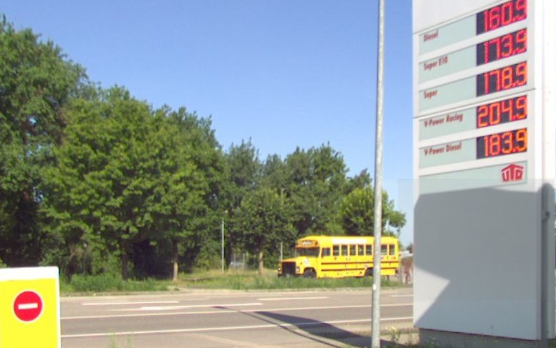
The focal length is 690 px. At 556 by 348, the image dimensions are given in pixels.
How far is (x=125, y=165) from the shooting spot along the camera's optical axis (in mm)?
31060

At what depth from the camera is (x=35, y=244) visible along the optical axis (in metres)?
43.2

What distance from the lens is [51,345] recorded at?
6424mm

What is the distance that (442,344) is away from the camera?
9.29 meters

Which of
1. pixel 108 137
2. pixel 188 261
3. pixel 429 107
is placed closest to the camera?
pixel 429 107

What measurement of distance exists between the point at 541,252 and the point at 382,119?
3.19m

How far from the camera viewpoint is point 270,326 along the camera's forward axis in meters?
14.6

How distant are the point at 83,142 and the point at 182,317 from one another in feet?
61.2

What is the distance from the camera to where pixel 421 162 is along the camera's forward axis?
10.3m

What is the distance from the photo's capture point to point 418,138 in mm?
10423

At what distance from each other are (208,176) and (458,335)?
110ft

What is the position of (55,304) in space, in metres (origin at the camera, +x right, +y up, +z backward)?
(-2.19, -1.23, -6.48)

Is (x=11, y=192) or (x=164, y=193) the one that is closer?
(x=164, y=193)

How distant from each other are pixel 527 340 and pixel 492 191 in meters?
1.91

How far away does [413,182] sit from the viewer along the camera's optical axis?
10296 mm

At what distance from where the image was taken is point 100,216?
3085cm

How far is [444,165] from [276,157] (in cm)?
6557

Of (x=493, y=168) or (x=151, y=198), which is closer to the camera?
(x=493, y=168)

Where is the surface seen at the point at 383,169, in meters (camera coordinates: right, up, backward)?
(1.59, 0.04, -10.73)

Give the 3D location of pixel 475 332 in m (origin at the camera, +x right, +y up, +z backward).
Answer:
(2.65, -2.08, -9.33)

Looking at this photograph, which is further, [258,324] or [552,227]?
[258,324]

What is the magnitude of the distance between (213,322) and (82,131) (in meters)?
20.2

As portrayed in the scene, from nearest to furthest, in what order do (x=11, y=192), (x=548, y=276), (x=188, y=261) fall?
(x=548, y=276)
(x=11, y=192)
(x=188, y=261)
